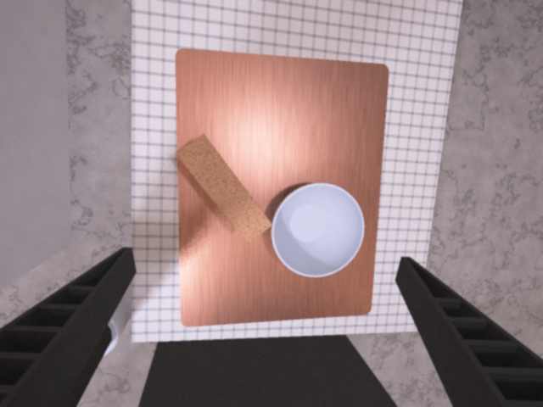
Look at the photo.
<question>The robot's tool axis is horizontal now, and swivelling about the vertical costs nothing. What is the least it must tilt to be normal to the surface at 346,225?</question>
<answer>37°</answer>
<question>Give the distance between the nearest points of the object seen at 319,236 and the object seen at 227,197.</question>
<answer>12 mm</answer>
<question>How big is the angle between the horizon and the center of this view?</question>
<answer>77°</answer>
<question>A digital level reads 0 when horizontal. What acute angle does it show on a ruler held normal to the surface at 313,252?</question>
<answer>49°</answer>
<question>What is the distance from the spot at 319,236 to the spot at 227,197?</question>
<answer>230 mm</answer>
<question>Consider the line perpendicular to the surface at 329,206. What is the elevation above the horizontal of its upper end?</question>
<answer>51°</answer>
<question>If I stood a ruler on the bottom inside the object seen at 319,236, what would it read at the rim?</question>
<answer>63 mm</answer>
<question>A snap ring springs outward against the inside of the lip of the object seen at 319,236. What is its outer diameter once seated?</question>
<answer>154 mm</answer>
